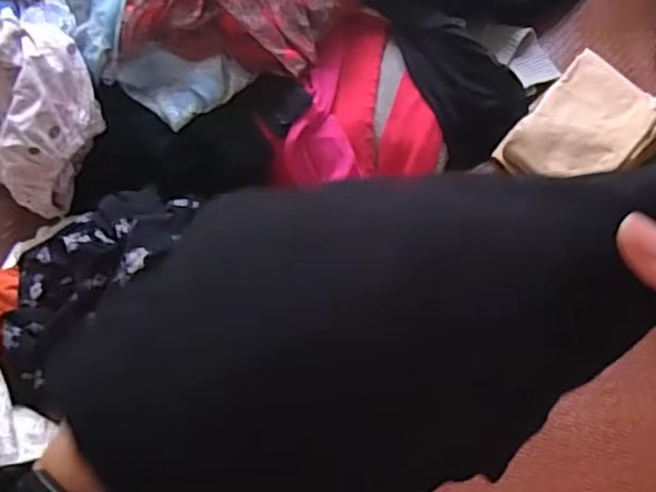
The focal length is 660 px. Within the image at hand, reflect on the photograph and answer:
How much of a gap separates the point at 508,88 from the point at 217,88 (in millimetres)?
361

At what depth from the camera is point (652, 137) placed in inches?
29.71

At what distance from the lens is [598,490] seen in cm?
68.5

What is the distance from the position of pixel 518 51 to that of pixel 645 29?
17.7 cm

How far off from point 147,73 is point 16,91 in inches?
5.63

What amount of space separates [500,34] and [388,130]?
0.23m

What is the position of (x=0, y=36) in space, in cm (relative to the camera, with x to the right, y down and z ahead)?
(-36.8, -24.0, 80.2)

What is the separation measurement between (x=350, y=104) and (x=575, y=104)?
27.8 cm

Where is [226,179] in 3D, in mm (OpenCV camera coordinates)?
(-119, -81, 826)

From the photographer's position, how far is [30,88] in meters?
0.79

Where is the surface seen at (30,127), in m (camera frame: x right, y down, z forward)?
(-0.331, -0.134, 0.789)

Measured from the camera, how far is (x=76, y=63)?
2.701 feet

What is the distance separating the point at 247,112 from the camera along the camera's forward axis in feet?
2.74

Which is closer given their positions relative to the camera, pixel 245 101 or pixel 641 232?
pixel 641 232

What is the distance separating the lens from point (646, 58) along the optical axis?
83.8cm

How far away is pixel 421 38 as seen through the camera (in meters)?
0.77

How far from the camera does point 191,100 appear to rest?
803mm

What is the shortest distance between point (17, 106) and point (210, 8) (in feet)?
0.81

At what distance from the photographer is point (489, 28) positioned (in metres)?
0.87
